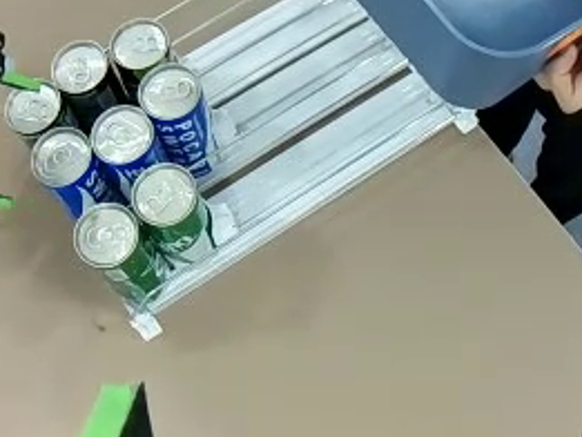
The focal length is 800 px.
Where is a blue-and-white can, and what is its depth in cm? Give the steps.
Position in the image: (168, 92)
Endpoints: (157, 133), (206, 107)
Apparent span = sqrt((206 - 157)^2 + (133 - 107)^2) = 55 px
Real span ≈ 4.6 cm
Distance from the camera = focal length * real span / apparent span = 800 * 4.6 / 55 = 66.9 cm
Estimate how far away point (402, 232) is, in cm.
74.3
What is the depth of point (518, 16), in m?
0.58
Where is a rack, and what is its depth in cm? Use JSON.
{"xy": [317, 103], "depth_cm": 78.4}
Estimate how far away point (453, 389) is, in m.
0.69
